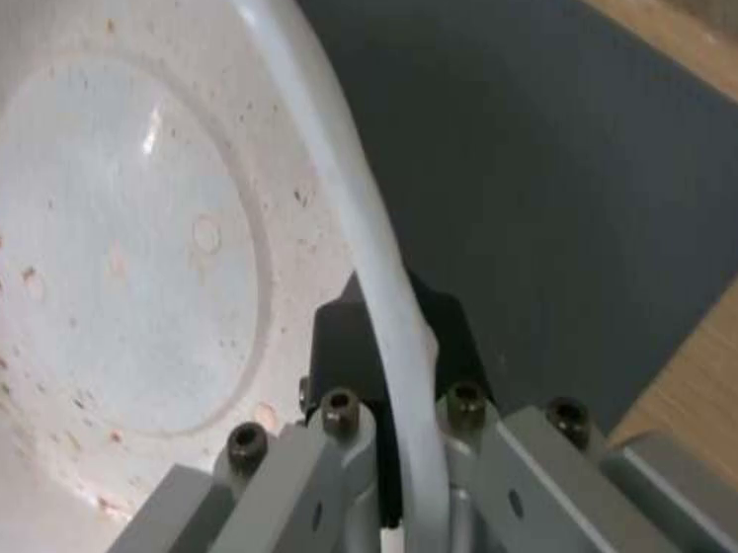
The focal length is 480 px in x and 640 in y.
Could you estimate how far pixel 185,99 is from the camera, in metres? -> 0.141 m
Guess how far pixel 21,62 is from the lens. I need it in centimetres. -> 14.6 cm
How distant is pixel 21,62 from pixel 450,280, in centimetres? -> 18.0 cm
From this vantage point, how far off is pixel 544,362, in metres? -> 0.231 m
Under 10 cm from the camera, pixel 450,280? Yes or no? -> no
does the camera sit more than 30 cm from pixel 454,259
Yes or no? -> no
